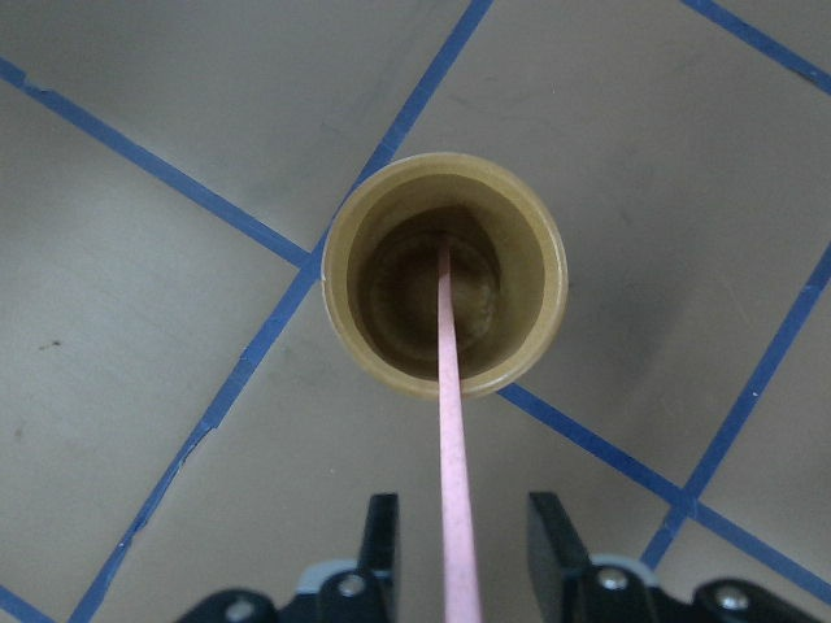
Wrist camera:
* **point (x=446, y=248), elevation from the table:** 0.8 inches.
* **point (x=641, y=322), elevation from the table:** 0.0 inches.
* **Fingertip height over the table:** 6.4 inches.
